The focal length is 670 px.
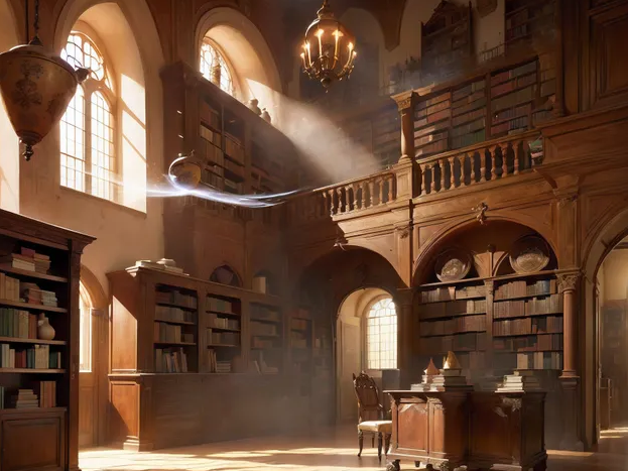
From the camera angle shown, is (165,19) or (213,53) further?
(213,53)

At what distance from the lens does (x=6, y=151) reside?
7759 mm

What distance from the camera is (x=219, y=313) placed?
32.9ft

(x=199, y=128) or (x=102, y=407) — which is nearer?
(x=102, y=407)

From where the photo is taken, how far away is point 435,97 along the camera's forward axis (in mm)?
11383

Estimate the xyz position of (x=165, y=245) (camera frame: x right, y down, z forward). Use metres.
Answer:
(-2.20, 0.15, 10.02)

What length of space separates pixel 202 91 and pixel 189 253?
8.60ft

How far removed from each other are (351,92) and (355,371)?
558cm

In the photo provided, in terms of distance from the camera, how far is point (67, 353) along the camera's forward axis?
19.9 ft

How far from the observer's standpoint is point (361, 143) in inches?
494

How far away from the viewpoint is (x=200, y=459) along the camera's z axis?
288 inches

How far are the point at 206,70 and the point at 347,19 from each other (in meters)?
3.29

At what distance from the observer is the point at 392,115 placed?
39.9ft

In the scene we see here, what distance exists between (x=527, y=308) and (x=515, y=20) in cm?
491

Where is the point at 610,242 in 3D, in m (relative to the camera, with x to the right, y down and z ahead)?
(3.90, 0.09, 8.80)

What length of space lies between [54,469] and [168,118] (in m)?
5.80

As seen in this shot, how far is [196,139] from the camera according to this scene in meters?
10.2

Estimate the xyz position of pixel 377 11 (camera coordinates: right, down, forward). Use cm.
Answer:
(124, -438, 1313)

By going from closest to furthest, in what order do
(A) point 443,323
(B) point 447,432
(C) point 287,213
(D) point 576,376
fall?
(B) point 447,432 → (D) point 576,376 → (A) point 443,323 → (C) point 287,213

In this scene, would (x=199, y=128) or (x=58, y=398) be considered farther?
(x=199, y=128)

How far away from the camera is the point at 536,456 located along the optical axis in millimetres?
6032

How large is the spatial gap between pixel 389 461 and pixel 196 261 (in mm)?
4668

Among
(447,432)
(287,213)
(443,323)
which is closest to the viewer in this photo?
(447,432)
